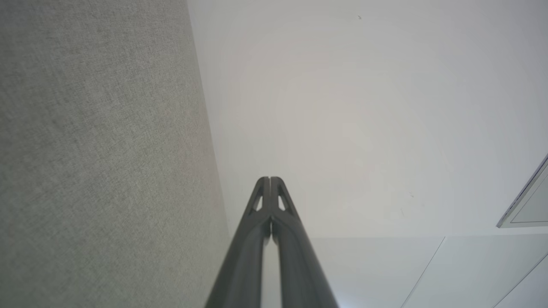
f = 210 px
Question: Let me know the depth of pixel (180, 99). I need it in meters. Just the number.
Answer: 0.290

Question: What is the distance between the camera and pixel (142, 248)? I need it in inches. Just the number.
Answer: 8.1

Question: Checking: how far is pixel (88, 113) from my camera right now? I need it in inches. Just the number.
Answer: 5.8

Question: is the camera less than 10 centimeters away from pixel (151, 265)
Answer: No

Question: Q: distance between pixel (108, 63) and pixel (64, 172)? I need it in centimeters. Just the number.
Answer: 9.0

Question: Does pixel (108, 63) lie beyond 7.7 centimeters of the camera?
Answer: Yes

